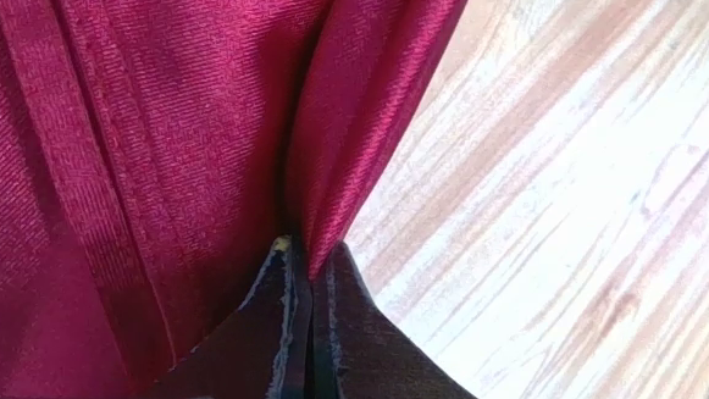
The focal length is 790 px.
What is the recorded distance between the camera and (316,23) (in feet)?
0.495

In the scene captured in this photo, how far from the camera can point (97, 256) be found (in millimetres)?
134

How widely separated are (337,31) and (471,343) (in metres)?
0.083

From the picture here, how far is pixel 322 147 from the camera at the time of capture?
0.144 meters

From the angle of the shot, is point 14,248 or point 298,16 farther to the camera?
point 298,16

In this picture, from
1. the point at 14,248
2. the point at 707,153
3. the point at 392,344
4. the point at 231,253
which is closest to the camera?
the point at 392,344

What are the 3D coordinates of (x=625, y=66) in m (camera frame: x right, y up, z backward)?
(0.069, 0.034, -0.203)

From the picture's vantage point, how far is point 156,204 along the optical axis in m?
0.138

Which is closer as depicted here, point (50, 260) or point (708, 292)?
point (50, 260)

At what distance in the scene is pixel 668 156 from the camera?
22.0 centimetres

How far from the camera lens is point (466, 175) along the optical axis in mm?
179

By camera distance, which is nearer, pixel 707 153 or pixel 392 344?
pixel 392 344

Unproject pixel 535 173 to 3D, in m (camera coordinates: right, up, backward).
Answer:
(0.043, 0.006, -0.192)

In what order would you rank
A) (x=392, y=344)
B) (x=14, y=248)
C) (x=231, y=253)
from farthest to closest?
(x=231, y=253) → (x=14, y=248) → (x=392, y=344)

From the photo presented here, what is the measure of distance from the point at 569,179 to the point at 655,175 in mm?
34

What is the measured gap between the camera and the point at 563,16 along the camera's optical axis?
0.188 metres

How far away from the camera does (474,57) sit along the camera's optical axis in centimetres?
17.4

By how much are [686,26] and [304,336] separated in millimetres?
160

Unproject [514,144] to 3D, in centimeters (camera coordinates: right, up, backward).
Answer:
(3.7, 1.3, -18.6)

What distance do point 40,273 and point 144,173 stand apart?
0.078 ft

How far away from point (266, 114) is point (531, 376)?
0.102 m

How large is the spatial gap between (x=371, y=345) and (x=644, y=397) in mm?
164

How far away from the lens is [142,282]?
5.49 inches
